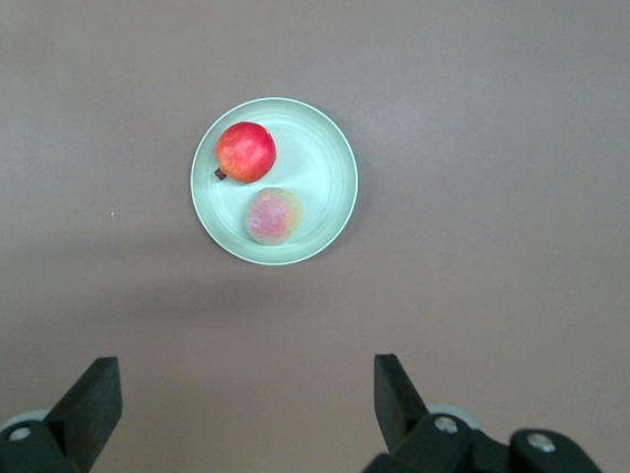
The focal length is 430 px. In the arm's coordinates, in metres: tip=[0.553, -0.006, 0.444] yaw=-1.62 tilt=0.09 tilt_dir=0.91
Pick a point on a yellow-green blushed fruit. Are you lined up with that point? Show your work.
Yellow-green blushed fruit: at (274, 215)
Going straight down, the gripper lands at: (287, 233)
Error right in the image ≈ -0.015 m
Error up in the image ≈ 0.023 m
Image right, in the arm's axes = (cos(yaw), sin(yaw)) = (cos(-1.62), sin(-1.62)) = (-0.049, -0.999)
Image up, in the arm's axes = (-sin(yaw), cos(yaw)) = (0.999, -0.049)
Move = error right · image right + error up · image up = -0.015 · (-0.049, -0.999) + 0.023 · (0.999, -0.049) = (0.024, 0.014) m
Target = tip + move = (0.553, -0.006) + (0.024, 0.014) = (0.577, 0.008) m
Length of the move = √(0.024² + 0.014²) = 0.028 m
Lined up (within 0.02 m)? 0.028 ≥ 0.02, so no
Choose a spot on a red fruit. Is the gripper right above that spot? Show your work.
Red fruit: at (246, 151)
Going straight down, the gripper lands at: (287, 233)
Error right in the image ≈ -0.048 m
Error up in the image ≈ 0.105 m
Image right, in the arm's axes = (cos(yaw), sin(yaw)) = (cos(-1.62), sin(-1.62)) = (-0.049, -0.999)
Image up, in the arm's axes = (-sin(yaw), cos(yaw)) = (0.999, -0.049)
Move = error right · image right + error up · image up = -0.048 · (-0.049, -0.999) + 0.105 · (0.999, -0.049) = (0.107, 0.043) m
Target = tip + move = (0.553, -0.006) + (0.107, 0.043) = (0.660, 0.037) m
Length of the move = √(0.107² + 0.043²) = 0.115 m
Lined up (within 0.02 m)? 0.115 ≥ 0.02, so no
